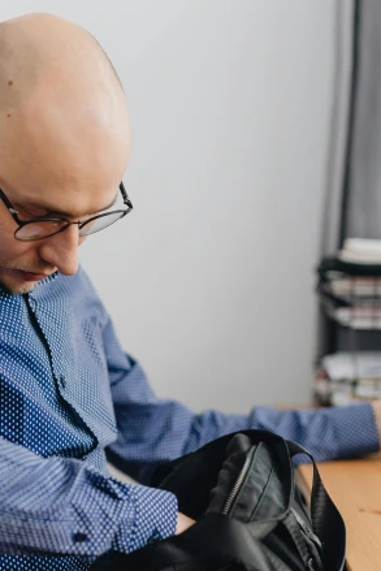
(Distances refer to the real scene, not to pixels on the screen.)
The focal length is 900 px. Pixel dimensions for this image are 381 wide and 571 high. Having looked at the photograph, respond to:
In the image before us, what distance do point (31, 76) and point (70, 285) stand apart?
16.1 inches

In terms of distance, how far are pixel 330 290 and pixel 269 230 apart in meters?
0.23

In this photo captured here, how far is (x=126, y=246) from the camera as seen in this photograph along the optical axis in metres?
1.84

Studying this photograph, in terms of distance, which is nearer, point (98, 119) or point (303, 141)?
point (98, 119)

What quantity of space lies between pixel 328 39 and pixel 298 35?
0.20 ft

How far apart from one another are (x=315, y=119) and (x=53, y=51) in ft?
2.92

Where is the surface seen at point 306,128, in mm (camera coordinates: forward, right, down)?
(1833, 230, -312)

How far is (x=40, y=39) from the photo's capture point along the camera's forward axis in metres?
1.05

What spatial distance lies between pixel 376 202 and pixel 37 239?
87cm

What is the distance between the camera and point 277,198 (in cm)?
185

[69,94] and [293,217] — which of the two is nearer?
[69,94]

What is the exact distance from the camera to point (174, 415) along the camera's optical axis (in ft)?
4.79

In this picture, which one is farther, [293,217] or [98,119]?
[293,217]

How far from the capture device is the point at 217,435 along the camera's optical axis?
1456mm

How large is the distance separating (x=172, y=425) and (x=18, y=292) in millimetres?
409

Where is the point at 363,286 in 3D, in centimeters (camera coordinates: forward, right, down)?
(163, 31, 0)

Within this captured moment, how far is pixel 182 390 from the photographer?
189cm

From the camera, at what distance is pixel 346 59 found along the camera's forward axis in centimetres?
171

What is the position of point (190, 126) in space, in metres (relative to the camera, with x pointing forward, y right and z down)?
(1.81, 0.00, -0.31)

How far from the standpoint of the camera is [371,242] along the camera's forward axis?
64.8 inches

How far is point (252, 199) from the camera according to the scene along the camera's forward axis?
1.84m
